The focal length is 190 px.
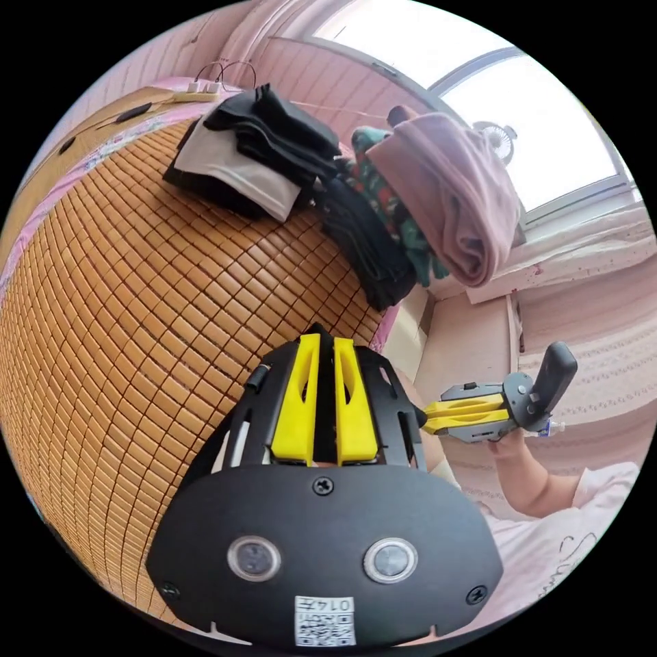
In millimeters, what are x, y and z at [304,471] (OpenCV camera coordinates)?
(-8, 41, 50)

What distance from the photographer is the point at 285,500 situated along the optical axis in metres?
0.04

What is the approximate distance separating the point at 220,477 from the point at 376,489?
48 mm

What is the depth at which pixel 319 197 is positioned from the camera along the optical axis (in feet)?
1.25

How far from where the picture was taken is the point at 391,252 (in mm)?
363

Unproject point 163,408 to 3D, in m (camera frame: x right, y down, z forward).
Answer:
(-0.250, 0.110, 0.211)

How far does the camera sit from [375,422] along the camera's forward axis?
0.07m

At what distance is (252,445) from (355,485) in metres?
0.04

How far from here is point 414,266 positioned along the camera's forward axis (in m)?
0.37

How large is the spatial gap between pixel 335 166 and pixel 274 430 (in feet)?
1.61

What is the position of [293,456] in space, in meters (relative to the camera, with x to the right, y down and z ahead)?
(-0.013, 0.043, 0.059)

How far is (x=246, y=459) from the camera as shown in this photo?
0.06 meters

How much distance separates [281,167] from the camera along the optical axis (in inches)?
11.06

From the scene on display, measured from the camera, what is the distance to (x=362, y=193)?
337mm

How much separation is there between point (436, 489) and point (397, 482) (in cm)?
1.4

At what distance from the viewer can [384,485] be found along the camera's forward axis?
0.04 metres
